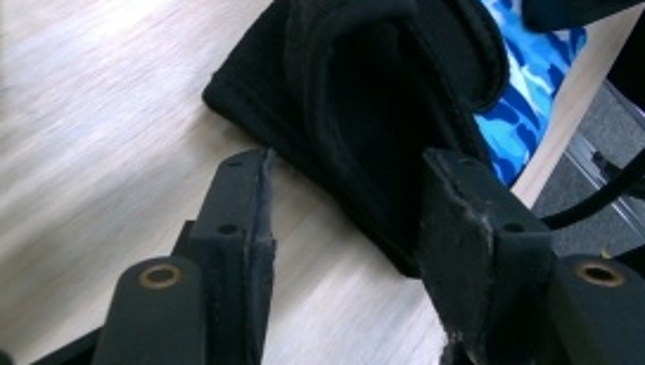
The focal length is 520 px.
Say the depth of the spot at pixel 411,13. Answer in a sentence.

It's 9.0 centimetres away.

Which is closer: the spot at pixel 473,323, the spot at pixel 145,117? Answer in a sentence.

The spot at pixel 473,323 is the nearer one.

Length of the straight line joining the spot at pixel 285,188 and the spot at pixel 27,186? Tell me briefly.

Around 5.4 centimetres, point to point.

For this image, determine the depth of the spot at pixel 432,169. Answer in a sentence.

It's roughly 9.1 centimetres from the lens.

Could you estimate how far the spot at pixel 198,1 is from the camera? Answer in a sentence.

It's about 12.7 centimetres away.

